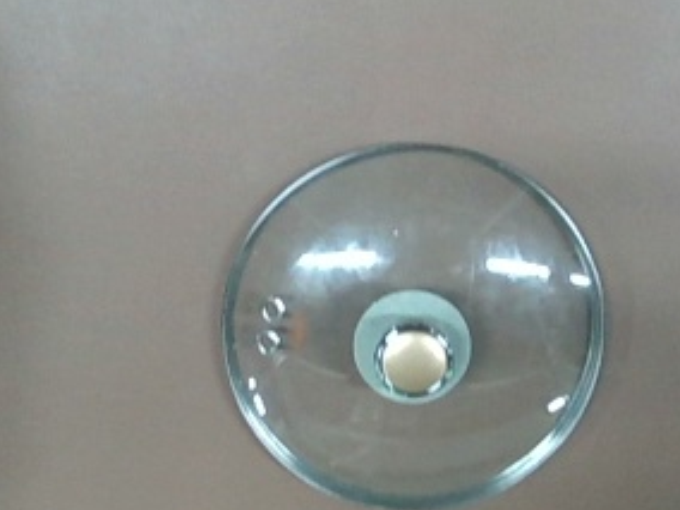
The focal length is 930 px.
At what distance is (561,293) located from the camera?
1.934 feet

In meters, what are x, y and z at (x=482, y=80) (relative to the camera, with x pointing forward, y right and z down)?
(0.564, 0.087, -0.107)

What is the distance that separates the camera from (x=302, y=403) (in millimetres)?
606

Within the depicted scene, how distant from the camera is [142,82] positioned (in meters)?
0.567

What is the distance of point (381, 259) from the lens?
0.587m

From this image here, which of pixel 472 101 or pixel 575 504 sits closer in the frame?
pixel 472 101

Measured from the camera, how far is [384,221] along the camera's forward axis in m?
0.582

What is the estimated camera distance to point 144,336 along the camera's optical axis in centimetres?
59.9

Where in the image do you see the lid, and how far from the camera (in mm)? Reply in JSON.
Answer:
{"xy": [410, 324], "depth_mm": 550}

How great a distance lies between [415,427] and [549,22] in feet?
0.882

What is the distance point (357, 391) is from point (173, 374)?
120 mm

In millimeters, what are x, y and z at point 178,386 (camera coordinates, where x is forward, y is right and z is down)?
(605, -105, 85)

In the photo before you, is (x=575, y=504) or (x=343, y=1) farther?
(x=575, y=504)

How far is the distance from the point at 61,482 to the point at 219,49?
30.4cm

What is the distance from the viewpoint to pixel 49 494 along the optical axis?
0.622 meters

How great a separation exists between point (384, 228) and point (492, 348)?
0.104 meters

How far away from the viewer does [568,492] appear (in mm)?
616
